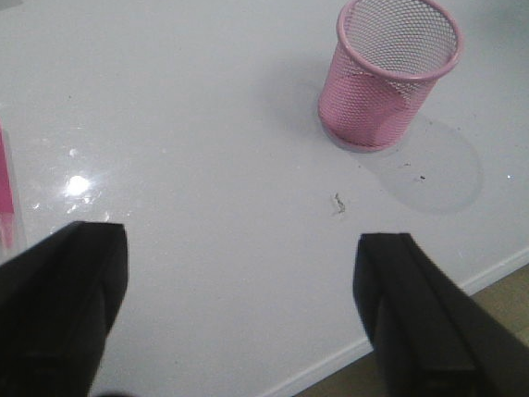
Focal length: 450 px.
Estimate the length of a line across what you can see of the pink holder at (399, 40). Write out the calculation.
Actual span: about 7.2 cm
Edges: (333, 58), (435, 82)
Apparent span = sqrt((435 - 333)^2 + (82 - 58)^2) = 105 px
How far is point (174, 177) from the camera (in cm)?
36.6
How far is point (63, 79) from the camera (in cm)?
41.2
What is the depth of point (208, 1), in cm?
47.0
